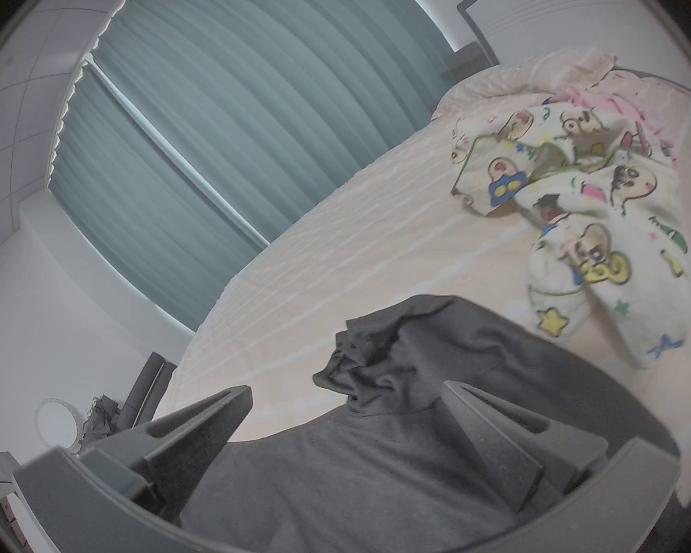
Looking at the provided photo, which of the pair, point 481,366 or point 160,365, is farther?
point 160,365

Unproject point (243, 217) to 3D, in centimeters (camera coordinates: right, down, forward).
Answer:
(-72.0, -41.8, 135.5)

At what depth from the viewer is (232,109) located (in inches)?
37.44

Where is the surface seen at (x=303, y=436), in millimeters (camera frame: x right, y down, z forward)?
(-39, 150, 162)

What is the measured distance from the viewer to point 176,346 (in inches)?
69.66

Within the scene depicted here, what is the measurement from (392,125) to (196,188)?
1.35 metres

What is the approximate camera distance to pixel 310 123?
1.06 m

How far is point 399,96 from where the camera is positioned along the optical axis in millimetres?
995

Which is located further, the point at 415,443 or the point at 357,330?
the point at 357,330

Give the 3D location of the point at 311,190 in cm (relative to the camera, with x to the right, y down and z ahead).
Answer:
(-21.9, -56.1, 129.8)

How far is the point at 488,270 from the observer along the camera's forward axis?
172mm

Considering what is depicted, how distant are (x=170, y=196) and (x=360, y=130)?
139.9cm

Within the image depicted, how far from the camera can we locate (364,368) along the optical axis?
16.8 cm

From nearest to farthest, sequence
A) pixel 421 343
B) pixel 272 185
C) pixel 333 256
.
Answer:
pixel 421 343, pixel 333 256, pixel 272 185

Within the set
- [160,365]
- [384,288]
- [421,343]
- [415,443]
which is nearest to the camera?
[415,443]

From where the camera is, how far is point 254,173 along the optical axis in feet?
3.93

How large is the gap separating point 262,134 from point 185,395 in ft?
4.45

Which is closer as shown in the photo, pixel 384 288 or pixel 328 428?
pixel 328 428

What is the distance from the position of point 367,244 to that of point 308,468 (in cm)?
32.5

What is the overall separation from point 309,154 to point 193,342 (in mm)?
1239

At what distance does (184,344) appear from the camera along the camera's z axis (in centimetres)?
186.6

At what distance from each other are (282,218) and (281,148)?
463mm

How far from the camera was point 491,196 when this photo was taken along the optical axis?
183 millimetres
